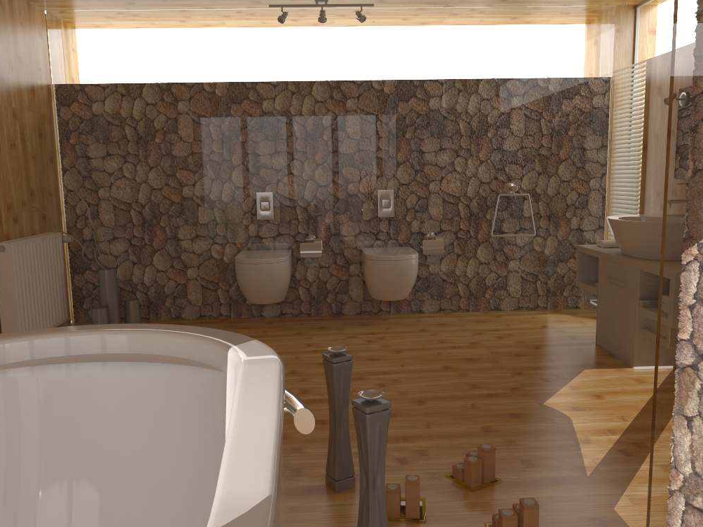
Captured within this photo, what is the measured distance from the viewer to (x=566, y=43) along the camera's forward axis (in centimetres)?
445

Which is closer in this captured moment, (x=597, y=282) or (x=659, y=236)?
(x=659, y=236)

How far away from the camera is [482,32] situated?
4.41 meters

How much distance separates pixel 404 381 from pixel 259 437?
7.36 feet

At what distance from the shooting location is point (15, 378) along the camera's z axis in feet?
4.56

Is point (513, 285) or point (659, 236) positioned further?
point (513, 285)

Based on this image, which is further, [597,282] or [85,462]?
[597,282]

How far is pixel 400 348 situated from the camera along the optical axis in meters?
3.74

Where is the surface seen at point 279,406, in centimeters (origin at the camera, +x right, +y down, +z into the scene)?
(-12, 24, 106)

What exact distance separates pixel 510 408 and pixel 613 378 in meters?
0.71

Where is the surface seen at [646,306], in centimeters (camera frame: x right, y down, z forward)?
(152, 22, 320)

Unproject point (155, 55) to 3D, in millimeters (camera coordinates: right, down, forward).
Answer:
(-1371, -1451, 4332)

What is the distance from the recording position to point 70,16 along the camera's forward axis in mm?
4271

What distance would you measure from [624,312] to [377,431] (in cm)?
229

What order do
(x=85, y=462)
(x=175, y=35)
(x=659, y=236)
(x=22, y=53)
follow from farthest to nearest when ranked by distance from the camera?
(x=175, y=35), (x=22, y=53), (x=659, y=236), (x=85, y=462)

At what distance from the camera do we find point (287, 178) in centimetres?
449

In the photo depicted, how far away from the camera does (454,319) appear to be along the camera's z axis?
14.7 ft

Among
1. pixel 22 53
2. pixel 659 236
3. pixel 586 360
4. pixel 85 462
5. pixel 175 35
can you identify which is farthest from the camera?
pixel 175 35

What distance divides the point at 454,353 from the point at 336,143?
1778 mm

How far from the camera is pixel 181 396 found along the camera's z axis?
55.3 inches

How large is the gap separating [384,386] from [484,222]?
1953 mm

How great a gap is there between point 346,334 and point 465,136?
1.69m

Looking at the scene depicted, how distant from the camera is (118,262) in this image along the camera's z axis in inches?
178
